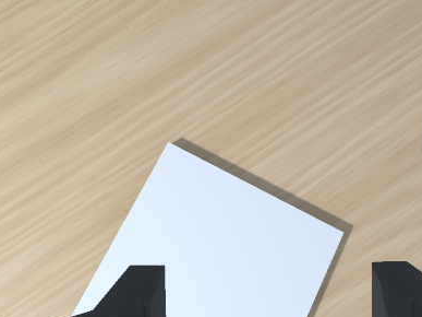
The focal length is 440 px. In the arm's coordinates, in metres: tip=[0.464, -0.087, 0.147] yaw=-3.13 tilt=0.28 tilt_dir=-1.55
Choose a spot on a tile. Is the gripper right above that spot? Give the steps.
Tile: at (221, 270)
Spot straight below the gripper: (249, 267)
Error right in the image ~ -0.014 m
Error up in the image ~ -0.001 m
Image right, in the arm's axes = (cos(yaw), sin(yaw)) = (cos(-3.13), sin(-3.13)) = (-1.000, -0.012)
Image up, in the arm's axes = (-sin(yaw), cos(yaw)) = (0.012, -1.000)
Move = error right * image right + error up * image up = -0.014 * (-1.000, -0.012) + (-0.001) * (0.012, -1.000) = (0.014, 0.001) m
Target = tip + move = (0.464, -0.087) + (0.014, 0.001) = (0.478, -0.086) m
Distance to move = sqrt(0.014**2 + 0.001**2) = 0.014 m
Lined up (within 0.02 m)? 0.014 < 0.02, so yes
